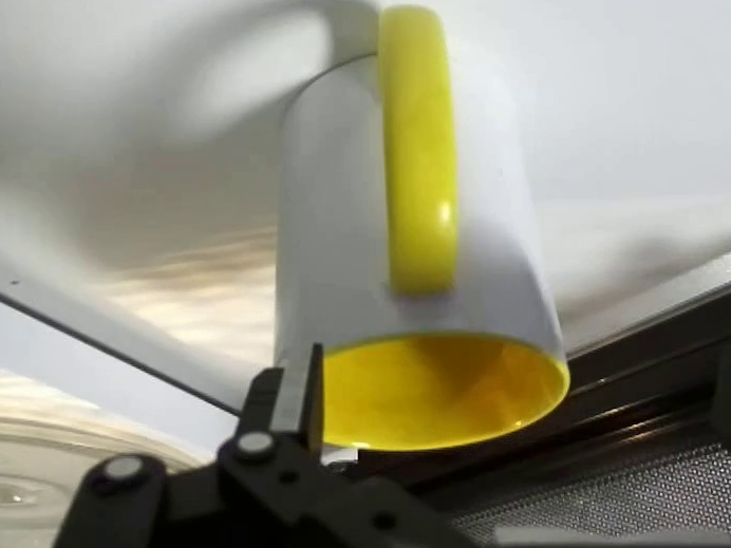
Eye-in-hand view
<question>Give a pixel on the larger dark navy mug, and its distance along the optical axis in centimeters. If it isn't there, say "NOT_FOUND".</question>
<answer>NOT_FOUND</answer>
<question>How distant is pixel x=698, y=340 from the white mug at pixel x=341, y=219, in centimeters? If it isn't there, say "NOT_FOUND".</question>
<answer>20.6</answer>
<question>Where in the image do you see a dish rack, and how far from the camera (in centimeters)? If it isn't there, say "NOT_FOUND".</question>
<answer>NOT_FOUND</answer>
